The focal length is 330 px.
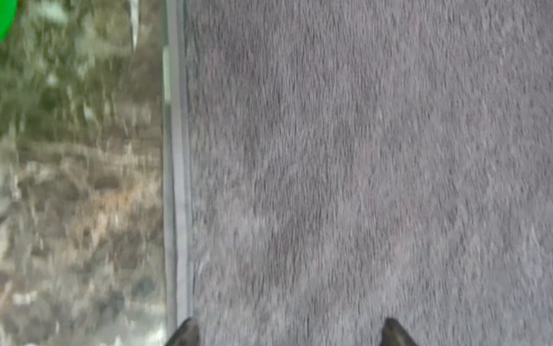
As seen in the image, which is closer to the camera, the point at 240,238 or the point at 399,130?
the point at 240,238

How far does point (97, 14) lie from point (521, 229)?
0.326 meters

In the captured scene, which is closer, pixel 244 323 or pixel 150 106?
pixel 150 106

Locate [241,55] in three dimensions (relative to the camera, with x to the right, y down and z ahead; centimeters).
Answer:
(-2.0, -6.4, 18.7)

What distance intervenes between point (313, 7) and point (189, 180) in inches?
4.79

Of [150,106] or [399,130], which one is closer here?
[150,106]

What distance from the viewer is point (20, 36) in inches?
6.24

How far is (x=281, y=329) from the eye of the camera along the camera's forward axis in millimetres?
211

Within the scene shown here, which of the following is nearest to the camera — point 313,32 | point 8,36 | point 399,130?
point 8,36

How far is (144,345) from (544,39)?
1.144 ft

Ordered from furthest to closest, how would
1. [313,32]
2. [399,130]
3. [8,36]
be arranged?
1. [399,130]
2. [313,32]
3. [8,36]

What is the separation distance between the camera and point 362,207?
218 millimetres

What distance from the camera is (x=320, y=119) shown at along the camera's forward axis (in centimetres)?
20.4

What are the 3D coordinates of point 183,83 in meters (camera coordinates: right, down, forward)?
(-0.051, -0.047, 0.181)

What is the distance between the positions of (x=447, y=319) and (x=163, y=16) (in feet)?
0.892

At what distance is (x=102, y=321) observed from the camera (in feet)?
0.603

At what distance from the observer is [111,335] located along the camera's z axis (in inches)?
7.31

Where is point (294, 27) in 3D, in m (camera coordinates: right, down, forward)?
(0.011, -0.083, 0.193)

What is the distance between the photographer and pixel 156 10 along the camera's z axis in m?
0.173

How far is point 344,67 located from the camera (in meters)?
0.204

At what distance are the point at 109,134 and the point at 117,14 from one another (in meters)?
0.058

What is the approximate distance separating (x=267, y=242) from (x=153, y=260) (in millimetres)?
65

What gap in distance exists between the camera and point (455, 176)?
237mm
